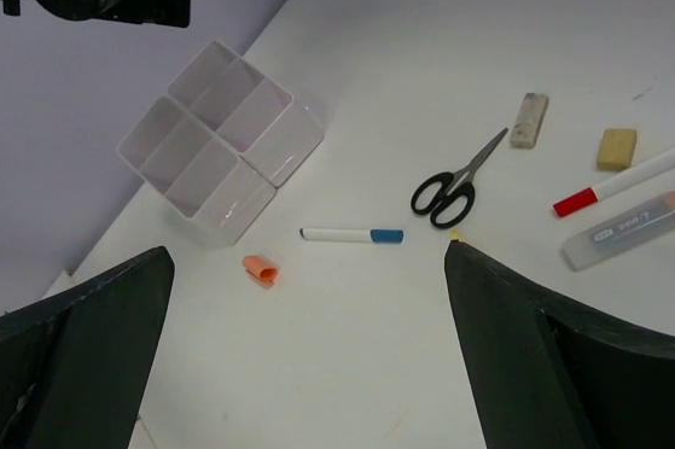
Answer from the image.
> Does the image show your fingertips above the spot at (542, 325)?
yes
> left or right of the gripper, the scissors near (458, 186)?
right
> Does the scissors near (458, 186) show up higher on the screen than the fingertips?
yes
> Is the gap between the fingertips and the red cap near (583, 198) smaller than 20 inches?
yes
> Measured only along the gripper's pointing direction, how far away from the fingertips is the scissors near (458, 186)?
8.0 inches
